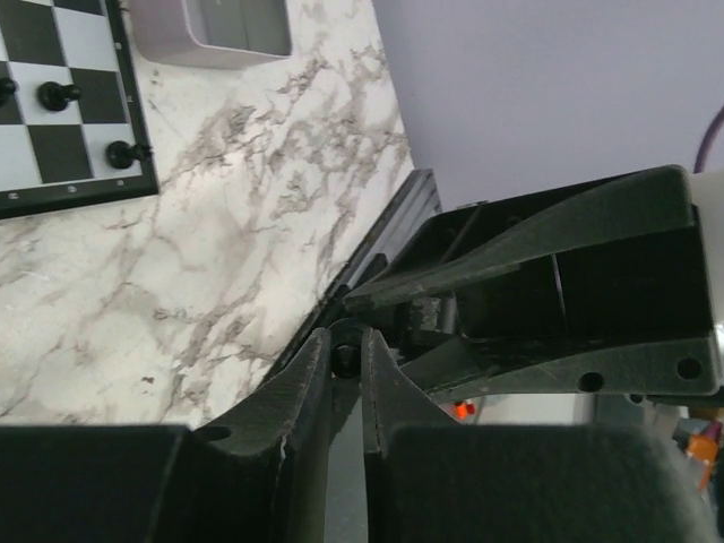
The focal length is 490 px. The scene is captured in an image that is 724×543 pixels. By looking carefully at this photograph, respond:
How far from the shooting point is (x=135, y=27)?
33.5cm

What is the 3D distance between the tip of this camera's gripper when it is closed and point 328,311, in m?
0.407

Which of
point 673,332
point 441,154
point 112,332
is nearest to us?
point 673,332

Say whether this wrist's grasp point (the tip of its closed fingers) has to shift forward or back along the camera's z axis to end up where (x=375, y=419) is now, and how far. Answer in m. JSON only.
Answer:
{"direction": "back", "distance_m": 0.068}

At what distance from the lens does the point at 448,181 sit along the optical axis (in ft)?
2.592

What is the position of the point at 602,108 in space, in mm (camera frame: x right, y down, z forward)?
(315, -214, 633)

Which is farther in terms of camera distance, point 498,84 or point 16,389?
point 498,84

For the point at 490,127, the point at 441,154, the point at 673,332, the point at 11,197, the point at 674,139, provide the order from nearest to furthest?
the point at 673,332 < the point at 11,197 < the point at 674,139 < the point at 490,127 < the point at 441,154

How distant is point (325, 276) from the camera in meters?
0.548

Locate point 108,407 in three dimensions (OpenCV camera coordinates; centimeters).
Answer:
(-16.8, 9.0, 32.4)

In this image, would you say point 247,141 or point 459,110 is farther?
point 459,110

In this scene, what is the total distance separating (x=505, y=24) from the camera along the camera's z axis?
2.031 ft

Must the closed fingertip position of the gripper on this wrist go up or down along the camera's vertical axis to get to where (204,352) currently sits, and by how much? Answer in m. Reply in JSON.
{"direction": "down", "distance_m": 0.045}

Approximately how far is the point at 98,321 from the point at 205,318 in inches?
3.58

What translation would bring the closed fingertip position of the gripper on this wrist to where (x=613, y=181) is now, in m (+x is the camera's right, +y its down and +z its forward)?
(0.095, -0.053, 0.025)

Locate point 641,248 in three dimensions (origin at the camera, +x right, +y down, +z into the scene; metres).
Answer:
(0.103, -0.009, 0.178)

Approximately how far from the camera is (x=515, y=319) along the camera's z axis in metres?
0.208

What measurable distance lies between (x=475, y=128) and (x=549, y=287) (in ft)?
1.874

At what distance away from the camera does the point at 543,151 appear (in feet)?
2.294

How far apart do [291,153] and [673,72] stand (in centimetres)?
46.9

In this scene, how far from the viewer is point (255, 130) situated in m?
0.445

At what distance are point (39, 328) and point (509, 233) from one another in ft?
0.886

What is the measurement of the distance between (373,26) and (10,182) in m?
0.508

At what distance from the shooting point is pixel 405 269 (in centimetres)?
18.8

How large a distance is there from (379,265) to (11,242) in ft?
1.432

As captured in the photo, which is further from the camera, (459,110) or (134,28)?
(459,110)

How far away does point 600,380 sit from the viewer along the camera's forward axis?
0.178 metres
